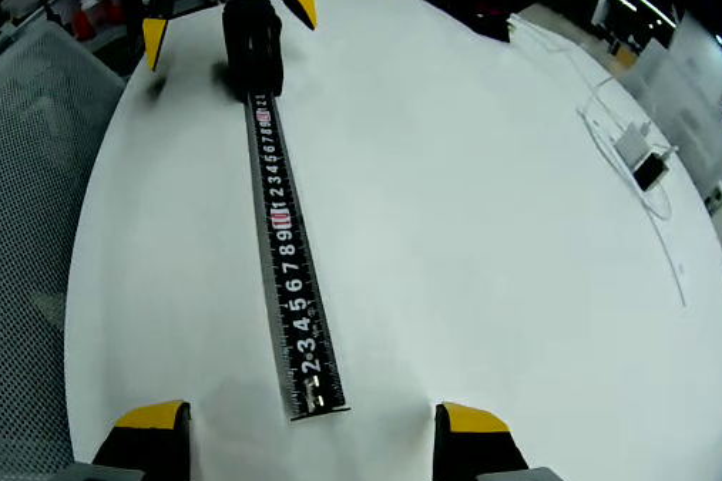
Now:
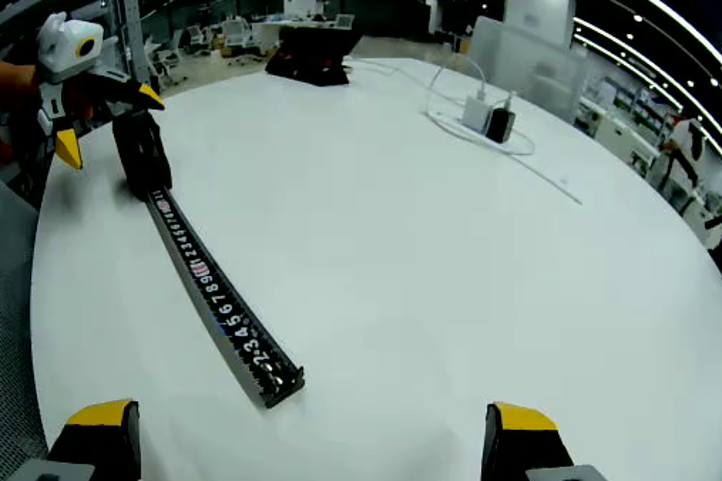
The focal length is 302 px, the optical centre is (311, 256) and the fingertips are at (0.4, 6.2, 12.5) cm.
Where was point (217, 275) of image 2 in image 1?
[298, 235]
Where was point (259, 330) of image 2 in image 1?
[322, 332]
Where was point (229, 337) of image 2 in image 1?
[285, 327]
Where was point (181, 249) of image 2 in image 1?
[266, 182]
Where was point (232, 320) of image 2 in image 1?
[296, 304]
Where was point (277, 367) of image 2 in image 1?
[324, 386]
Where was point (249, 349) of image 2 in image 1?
[303, 349]
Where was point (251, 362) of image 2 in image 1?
[298, 367]
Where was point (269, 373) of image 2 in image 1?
[312, 390]
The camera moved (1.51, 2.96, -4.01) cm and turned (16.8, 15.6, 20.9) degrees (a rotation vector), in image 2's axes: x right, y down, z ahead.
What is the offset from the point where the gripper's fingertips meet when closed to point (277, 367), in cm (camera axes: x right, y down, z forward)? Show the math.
Match in image 1: (324, 386)
Lens distortion: small
Corrected for the turn = (324, 386) rotated by (-16.8, -15.6, -20.9) degrees = (310, 508)
Parallax in y = 508 - 367 = 141 px
Pixels from centre = 508 - 256 = 252 px
Depth = (focal length * move down - pixels from centre * move ahead) / parallax = (302 * 2.96 - 252 * (-4.01)) / 141 = (893.92 - (-1010.52)) / 141 = 1904.44 / 141 = 13.5 cm
Right of the camera ~ -1.6 cm
Down from the camera ~ 5.3 cm
From the fingertips = (right, down, depth) - fingertips = (-1.6, 5.3, 13.5) - (0.4, 6.2, 12.5) = (-2.0, -0.9, 1.0) cm
Is that point where the fingertips would close? maybe
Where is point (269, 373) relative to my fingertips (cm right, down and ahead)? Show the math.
Match in image 1: (312, 390)
Lens distortion: small
Corrected for the turn = (312, 390) rotated by (-16.8, -15.6, -20.9) degrees = (299, 522)
Parallax in y = 522 - 373 = 149 px
Pixels from centre = 522 - 256 = 266 px
Depth = (focal length * move down - pixels from centre * move ahead) / parallax = (302 * 2.96 - 266 * (-4.01)) / 149 = (893.92 - (-1066.66)) / 149 = 1960.58 / 149 = 13.2 cm
Right of the camera ~ -1.9 cm
Down from the camera ~ 5.4 cm
From the fingertips = (right, down, depth) - fingertips = (-1.9, 5.4, 13.2) - (0.4, 6.2, 12.5) = (-2.3, -0.8, 0.7) cm
Is that point where the fingertips would close? maybe
